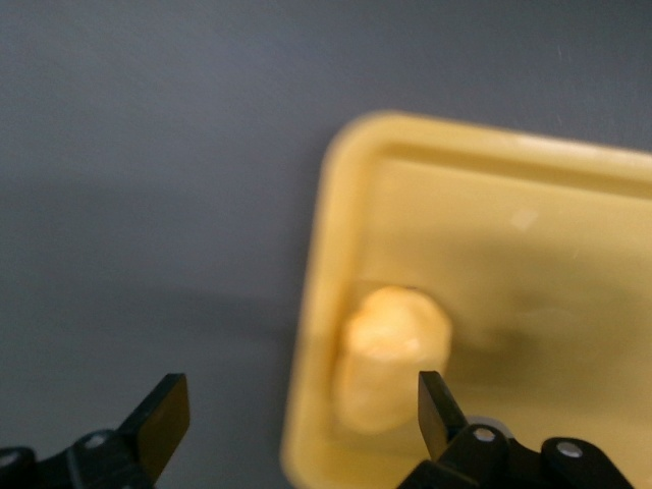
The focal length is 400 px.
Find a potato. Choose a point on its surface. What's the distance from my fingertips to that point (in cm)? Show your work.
Where the fingertips would meet: at (304, 398), depth ~ 16.4 cm
Potato: at (389, 352), depth ~ 22.5 cm
Forward = object depth - fingertip depth = 22.5 - 16.4 = 6.1 cm
Right of the fingertips ~ 4.5 cm
Down from the fingertips ~ -0.3 cm
Distance = sqrt(forward**2 + right**2 + down**2) = sqrt(6.1**2 + 4.5**2 + (-0.3)**2) = 7.6 cm
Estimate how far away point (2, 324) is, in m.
0.289
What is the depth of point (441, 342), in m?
0.237
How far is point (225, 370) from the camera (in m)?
0.290
